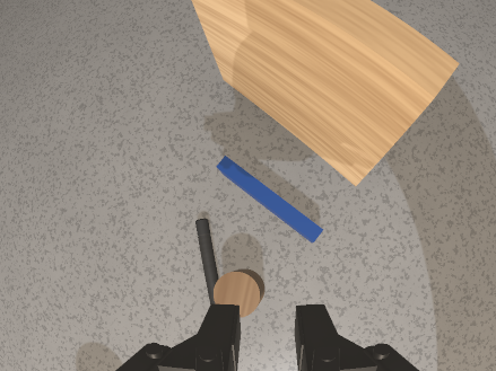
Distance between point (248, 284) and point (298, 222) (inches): 2.1
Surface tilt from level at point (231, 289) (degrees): 0
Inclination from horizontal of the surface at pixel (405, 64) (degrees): 1
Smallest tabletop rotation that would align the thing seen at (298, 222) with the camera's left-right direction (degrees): 39
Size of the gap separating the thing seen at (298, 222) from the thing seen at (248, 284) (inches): 1.7
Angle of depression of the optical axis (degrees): 75
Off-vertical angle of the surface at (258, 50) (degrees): 0
